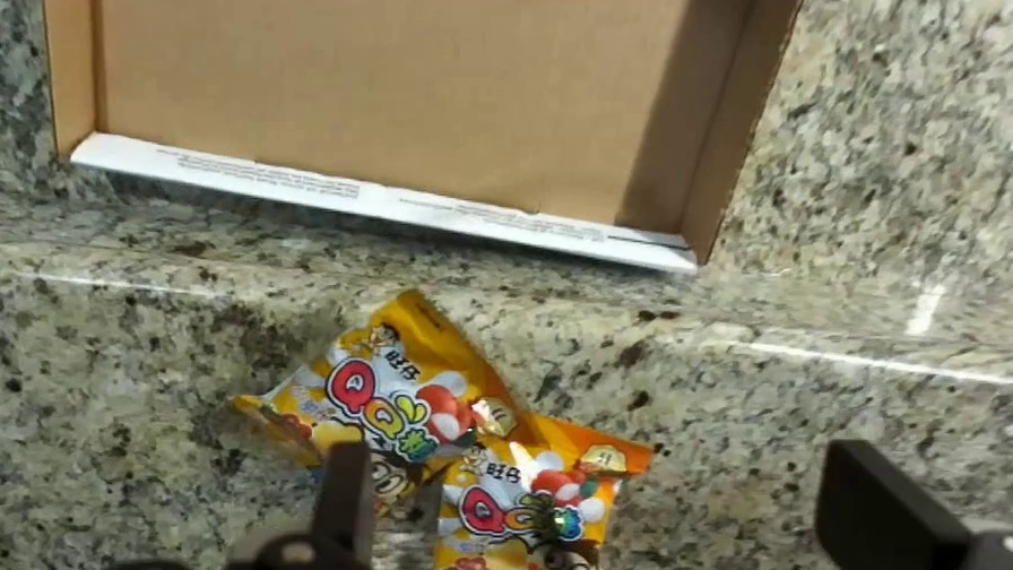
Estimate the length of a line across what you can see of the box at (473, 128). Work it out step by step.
Physical size ≈ 33.1 cm
Opposite edges: (55, 128), (752, 128)
Size in pixels = 752 - 55 = 697 px
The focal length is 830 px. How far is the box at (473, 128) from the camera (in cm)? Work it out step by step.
Distance = focal length * physical size / size in pixels = 830 * 33.1 / 697 = 39.4 cm
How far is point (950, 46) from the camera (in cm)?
40.8
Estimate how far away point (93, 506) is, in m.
0.396
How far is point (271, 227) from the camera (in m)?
0.444
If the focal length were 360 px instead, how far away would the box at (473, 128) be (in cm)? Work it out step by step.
Distance = focal length * physical size / size in pixels = 360 * 33.1 / 697 = 17.1 cm
